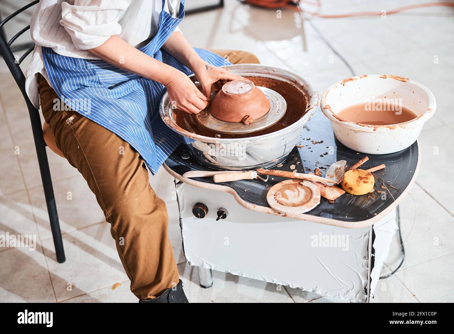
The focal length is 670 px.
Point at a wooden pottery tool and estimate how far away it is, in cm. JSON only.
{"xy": [293, 175], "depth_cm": 175.5}
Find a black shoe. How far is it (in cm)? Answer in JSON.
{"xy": [170, 296], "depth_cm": 180.8}
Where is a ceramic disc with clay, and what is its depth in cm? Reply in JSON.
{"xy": [293, 196], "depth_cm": 170.6}
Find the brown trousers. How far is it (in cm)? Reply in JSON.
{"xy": [121, 190], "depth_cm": 173.5}
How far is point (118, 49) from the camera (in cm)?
177.6
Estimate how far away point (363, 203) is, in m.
1.678
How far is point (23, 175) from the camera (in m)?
2.651
